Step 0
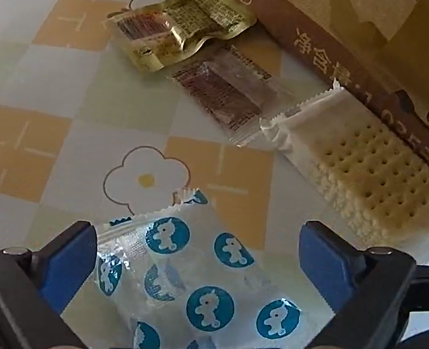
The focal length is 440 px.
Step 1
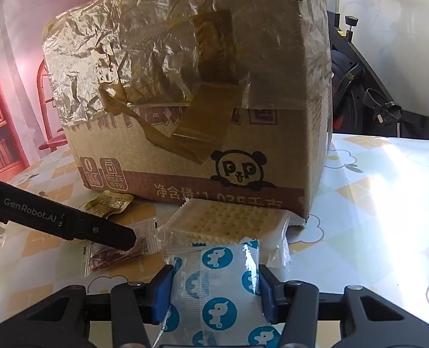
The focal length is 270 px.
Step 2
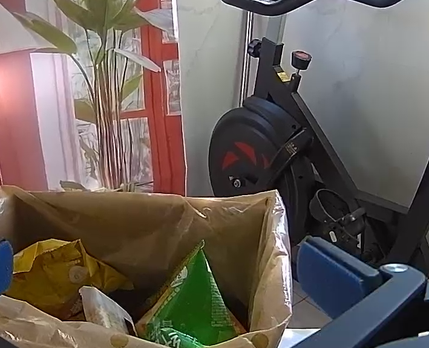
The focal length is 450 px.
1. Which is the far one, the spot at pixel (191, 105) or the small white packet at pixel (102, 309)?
spot at pixel (191, 105)
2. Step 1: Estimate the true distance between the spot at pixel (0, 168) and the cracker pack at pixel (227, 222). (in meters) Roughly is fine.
1.02
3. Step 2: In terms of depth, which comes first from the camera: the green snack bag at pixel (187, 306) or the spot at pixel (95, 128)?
green snack bag at pixel (187, 306)
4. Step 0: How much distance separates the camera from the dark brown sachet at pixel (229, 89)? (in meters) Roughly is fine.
0.25
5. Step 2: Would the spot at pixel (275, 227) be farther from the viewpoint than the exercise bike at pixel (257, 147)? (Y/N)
N.
